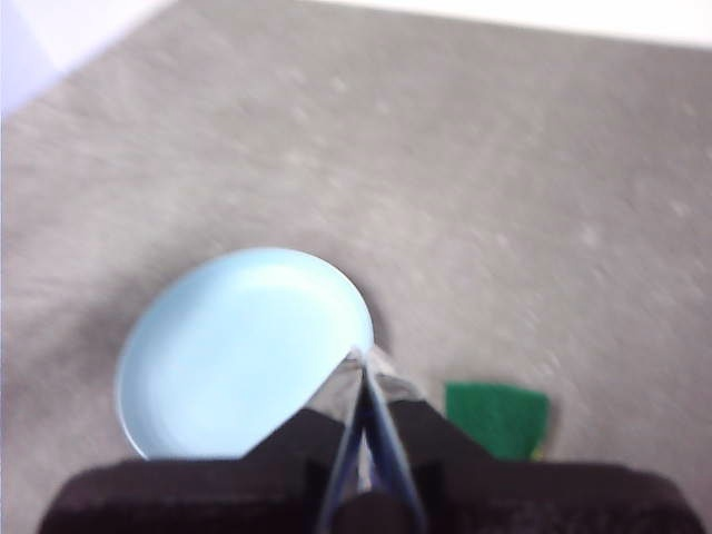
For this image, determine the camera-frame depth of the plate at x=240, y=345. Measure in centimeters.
41.7 cm
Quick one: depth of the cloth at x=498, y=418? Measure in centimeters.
31.7 cm
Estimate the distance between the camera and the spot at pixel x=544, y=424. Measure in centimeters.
32.3 cm
